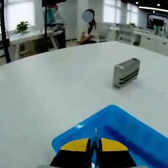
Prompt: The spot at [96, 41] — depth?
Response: ~2.2 metres.

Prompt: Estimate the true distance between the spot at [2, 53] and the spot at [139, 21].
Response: ~6.8 metres.

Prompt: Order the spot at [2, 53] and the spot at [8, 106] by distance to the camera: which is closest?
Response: The spot at [8, 106].

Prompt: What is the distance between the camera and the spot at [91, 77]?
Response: ~0.4 metres.

